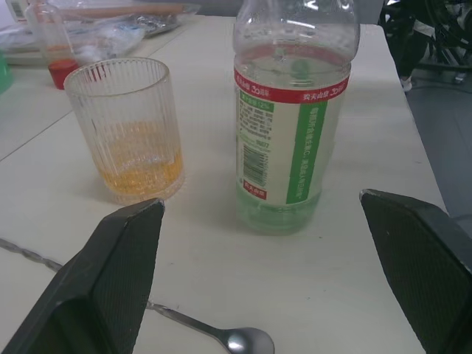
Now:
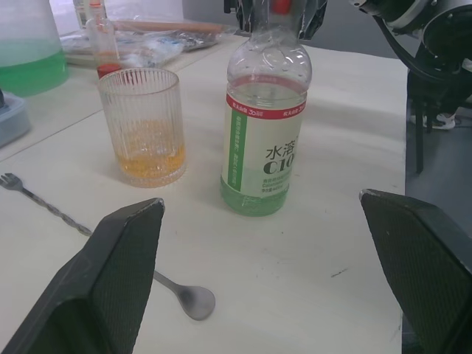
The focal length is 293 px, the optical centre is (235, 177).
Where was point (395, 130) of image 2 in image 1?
[397, 100]
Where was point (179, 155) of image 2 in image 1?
[177, 161]
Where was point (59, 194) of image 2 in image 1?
[34, 231]
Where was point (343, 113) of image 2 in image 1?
hidden
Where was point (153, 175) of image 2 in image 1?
[151, 190]
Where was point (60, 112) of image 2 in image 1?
[11, 125]
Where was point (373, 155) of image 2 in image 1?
[385, 129]
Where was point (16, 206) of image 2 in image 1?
out of view
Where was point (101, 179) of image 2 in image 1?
[84, 203]
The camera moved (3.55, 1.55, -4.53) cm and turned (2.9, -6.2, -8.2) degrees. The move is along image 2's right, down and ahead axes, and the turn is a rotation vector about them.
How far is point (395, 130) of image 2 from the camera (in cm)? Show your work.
In image 1: (397, 100)
Lens distortion: small
Corrected for the turn = (397, 100) rotated by (-2.9, 6.2, 8.2) degrees = (448, 138)
Disparity in x = 448 - 395 = 53 px
Pixels from centre = 448 - 235 = 213 px
Depth = (focal length * move right - pixels from centre * move ahead) / disparity = (293 * 3.55 - 213 * (-4.53)) / 53 = (1040.15 - (-964.89)) / 53 = 2005.04 / 53 = 37.8 cm
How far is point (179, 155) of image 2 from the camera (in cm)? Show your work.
In image 1: (177, 161)
Lens distortion: small
Corrected for the turn = (177, 161) rotated by (-2.9, 6.2, 8.2) degrees = (211, 170)
Disparity in x = 211 - 179 = 32 px
Pixels from centre = 211 - 235 = -24 px
Depth = (focal length * move right - pixels from centre * move ahead) / disparity = (293 * 3.55 - (-24) * (-4.53)) / 32 = (1040.15 - 108.72) / 32 = 931.43 / 32 = 29.1 cm
